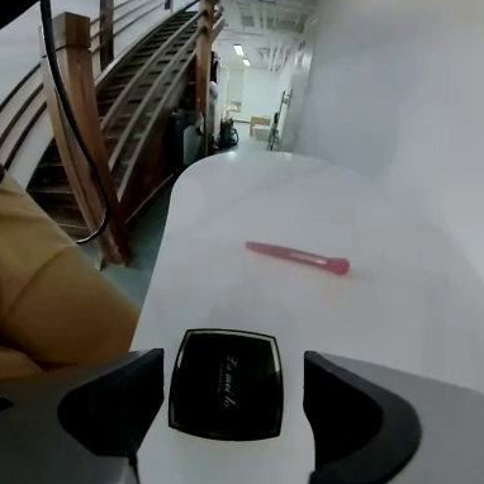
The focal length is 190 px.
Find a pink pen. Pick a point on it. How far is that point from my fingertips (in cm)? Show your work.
Where the fingertips would meet: pixel (218, 354), depth ≈ 10.7 cm
Pink pen: pixel (295, 259), depth ≈ 21.4 cm
Forward = object depth - fingertip depth = 21.4 - 10.7 = 10.7 cm
Right of the fingertips ≈ 8.1 cm
Down from the fingertips ≈ -5.8 cm
Straight-line distance = √(forward² + right² + down²) = √(10.7² + 8.1² + (-5.8)²) = 14.6 cm
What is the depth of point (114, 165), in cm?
100.4
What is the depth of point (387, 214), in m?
0.311
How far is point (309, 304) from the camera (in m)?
0.174
